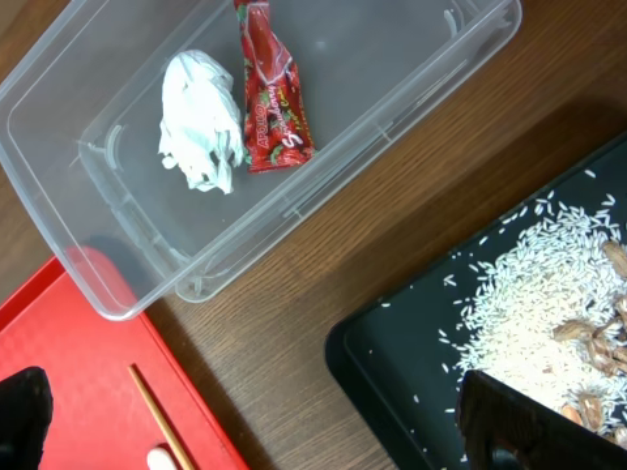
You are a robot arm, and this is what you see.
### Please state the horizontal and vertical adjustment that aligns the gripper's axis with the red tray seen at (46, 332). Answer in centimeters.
19.5 cm to the left / 17.7 cm down.

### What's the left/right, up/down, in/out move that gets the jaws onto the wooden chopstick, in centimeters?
7.2 cm to the left / 22.7 cm down / 18.0 cm forward.

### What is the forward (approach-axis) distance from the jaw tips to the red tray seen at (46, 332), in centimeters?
~24.7 cm.

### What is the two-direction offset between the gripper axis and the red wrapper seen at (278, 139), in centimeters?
1.7 cm to the right / 0.5 cm up.

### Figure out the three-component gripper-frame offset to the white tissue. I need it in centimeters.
4.2 cm to the left / 1.7 cm up / 25.4 cm forward.

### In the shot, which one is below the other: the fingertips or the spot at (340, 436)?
The spot at (340, 436).

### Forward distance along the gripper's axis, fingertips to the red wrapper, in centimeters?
~24.0 cm.

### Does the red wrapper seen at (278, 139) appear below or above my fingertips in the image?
Above.

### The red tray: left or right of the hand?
Left.

